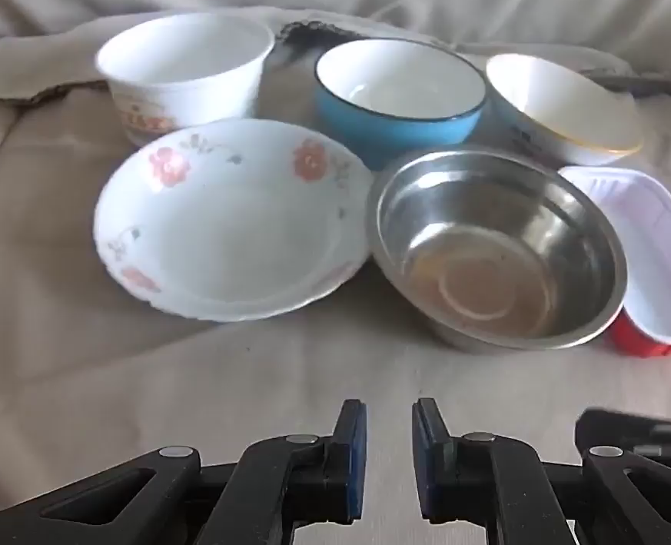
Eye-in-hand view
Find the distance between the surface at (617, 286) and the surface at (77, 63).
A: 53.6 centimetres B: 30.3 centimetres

A

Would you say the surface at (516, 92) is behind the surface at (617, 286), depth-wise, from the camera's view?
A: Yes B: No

A

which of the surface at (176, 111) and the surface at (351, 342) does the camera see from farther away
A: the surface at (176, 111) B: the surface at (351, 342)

A

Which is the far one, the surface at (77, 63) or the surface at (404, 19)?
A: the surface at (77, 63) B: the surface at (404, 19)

B

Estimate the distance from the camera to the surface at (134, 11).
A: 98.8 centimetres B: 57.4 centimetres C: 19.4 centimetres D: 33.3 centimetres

B

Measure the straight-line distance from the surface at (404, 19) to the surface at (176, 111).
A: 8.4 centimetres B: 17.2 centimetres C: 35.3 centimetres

C

